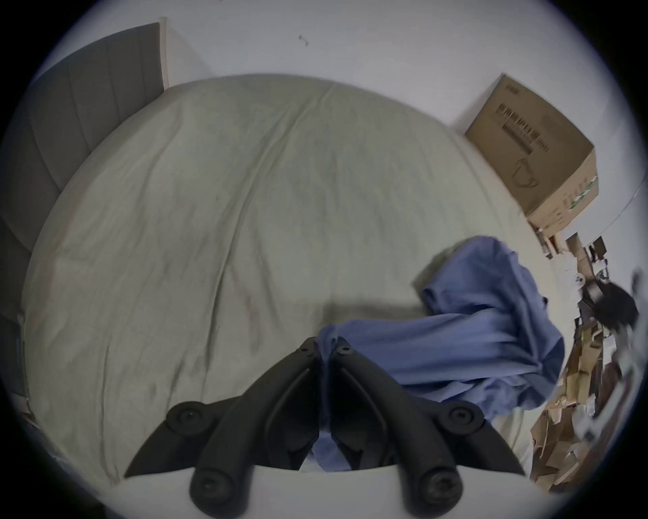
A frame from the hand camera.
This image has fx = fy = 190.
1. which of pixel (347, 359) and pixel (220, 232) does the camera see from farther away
pixel (220, 232)
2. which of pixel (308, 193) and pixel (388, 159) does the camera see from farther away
pixel (388, 159)
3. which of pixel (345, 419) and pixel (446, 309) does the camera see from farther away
pixel (446, 309)
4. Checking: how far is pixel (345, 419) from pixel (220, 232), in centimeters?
17.6cm
